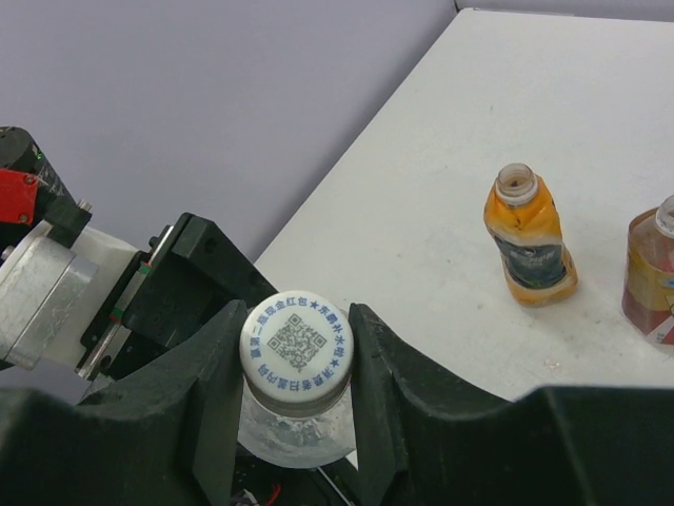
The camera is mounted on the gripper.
With two side-by-side cameras at this spot, which would have the bigger pixel offset between views: the white cap at (295, 347) or the orange bottle at (521, 220)?
Answer:
the white cap
Does hugging the left side of the frame give more or less clearance from the orange bottle at (521, 220) than hugging the right side?
Answer:
more
Looking through the camera, which side of the orange bottle at (521, 220) does the white cap at (295, 347) not sit on, right or left?
Answer:
right
